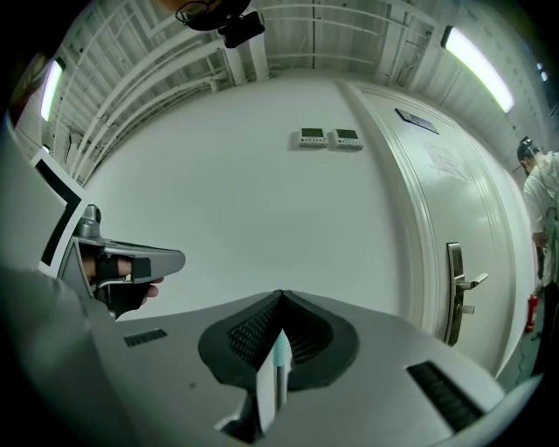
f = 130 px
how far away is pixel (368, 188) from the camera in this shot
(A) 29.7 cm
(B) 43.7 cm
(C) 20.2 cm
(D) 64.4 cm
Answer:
A
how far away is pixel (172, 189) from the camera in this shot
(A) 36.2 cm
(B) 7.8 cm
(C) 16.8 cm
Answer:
A
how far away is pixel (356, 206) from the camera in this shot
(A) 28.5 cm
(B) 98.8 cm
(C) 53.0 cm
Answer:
A
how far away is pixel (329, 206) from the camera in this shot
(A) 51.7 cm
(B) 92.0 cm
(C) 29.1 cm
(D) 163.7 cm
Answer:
C
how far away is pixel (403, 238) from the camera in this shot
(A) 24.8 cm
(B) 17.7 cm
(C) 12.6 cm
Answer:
A
